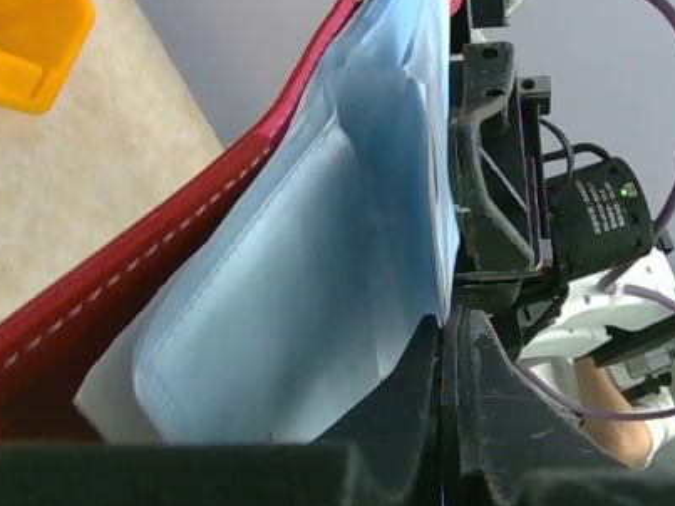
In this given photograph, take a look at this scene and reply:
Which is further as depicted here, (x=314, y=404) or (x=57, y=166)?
(x=57, y=166)

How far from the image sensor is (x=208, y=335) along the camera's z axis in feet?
0.33

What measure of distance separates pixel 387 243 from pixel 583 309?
1.252 feet

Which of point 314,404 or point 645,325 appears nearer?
point 314,404

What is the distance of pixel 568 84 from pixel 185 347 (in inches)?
27.56

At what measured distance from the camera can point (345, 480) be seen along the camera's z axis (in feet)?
0.12

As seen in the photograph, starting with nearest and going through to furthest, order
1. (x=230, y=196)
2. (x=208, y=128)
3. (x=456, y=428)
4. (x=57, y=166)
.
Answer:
1. (x=456, y=428)
2. (x=230, y=196)
3. (x=57, y=166)
4. (x=208, y=128)

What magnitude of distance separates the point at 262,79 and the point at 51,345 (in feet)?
2.27

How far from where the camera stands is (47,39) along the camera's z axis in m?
0.43

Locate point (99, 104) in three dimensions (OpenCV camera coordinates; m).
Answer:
(-0.171, -0.109, 0.562)

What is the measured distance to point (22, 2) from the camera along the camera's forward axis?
1.438ft

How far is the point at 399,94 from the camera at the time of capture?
126mm

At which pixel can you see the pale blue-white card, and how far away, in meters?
(305,265), 0.116 meters

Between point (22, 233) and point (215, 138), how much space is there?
0.31 metres

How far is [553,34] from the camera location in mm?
697

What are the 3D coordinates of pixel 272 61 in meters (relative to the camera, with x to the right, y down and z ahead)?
(-0.064, -0.196, 0.753)

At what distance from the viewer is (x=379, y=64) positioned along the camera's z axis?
12.6 centimetres

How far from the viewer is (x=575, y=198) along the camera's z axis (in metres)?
0.35
